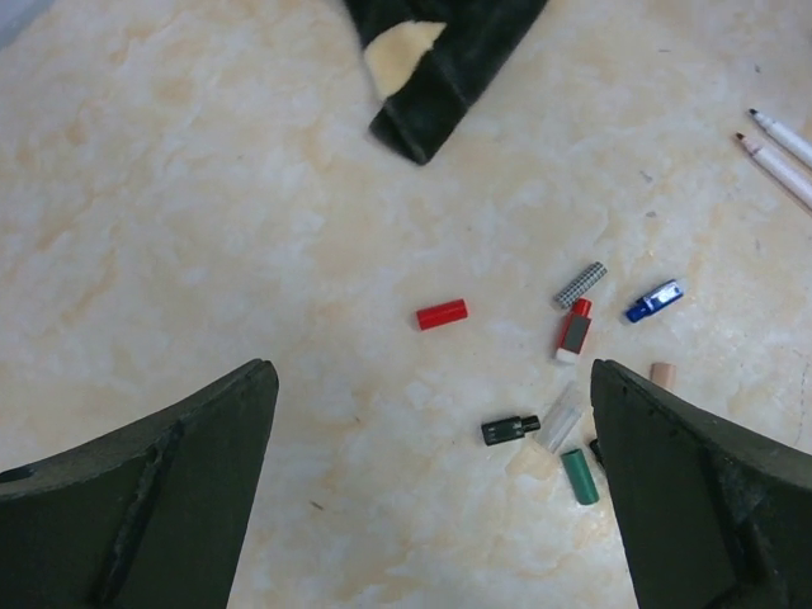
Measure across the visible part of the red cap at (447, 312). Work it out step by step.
True size ≈ 3.2 cm
Edge pixels: (416, 321), (467, 307)
Size in the image = √((467 - 416)² + (321 - 307)²) = 53 px
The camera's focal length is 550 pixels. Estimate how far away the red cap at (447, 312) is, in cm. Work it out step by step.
Distance from the camera = focal length × true size / size in the image = 550 × 3.2 / 53 = 33.2 cm
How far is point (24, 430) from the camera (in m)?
0.340
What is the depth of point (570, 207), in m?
0.350
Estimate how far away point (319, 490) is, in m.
0.327
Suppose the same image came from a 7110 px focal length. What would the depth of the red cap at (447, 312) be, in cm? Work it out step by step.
Distance from the camera = focal length × true size / size in the image = 7110 × 3.2 / 53 = 429.3 cm
